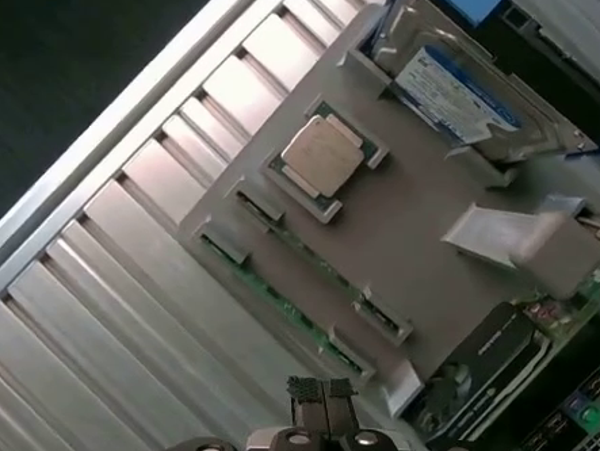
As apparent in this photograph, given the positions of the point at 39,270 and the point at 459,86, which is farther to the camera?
the point at 39,270

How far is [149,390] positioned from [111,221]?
122 millimetres

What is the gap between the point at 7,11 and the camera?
123.5 centimetres

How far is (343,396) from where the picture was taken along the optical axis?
0.144m

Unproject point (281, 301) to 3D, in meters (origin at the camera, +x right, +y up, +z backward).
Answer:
(-0.012, -0.049, -0.350)

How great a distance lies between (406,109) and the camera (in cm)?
35.5

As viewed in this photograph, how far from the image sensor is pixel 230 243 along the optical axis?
345 mm

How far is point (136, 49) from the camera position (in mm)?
1230

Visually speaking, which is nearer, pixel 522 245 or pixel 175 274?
pixel 522 245

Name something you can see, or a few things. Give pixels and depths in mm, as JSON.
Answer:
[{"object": "hard drive", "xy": [457, 96], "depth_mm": 268}, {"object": "processor", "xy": [321, 155], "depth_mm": 343}]

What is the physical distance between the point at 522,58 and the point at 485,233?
12.0 centimetres

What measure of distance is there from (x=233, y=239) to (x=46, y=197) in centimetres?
13.7

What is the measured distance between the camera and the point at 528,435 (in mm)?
356

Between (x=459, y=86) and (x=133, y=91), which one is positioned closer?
(x=459, y=86)

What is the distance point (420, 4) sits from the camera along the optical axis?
212mm

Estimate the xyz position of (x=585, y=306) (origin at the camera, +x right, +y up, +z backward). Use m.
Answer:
(0.153, -0.043, -0.288)

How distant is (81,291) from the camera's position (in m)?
0.376

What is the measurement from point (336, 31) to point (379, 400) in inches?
9.92
